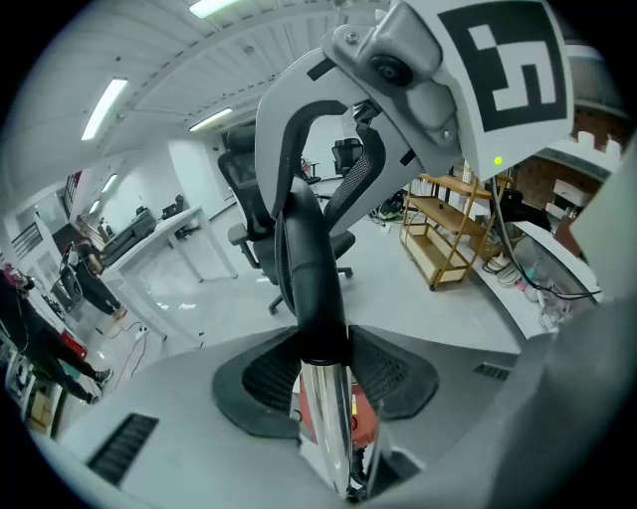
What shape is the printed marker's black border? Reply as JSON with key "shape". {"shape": "square"}
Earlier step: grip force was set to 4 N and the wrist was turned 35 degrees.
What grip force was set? 4 N
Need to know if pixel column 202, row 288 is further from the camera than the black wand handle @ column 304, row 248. Yes.
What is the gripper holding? a black, tube-like handle
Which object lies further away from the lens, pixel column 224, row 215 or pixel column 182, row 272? pixel column 224, row 215
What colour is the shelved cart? yellowish brown
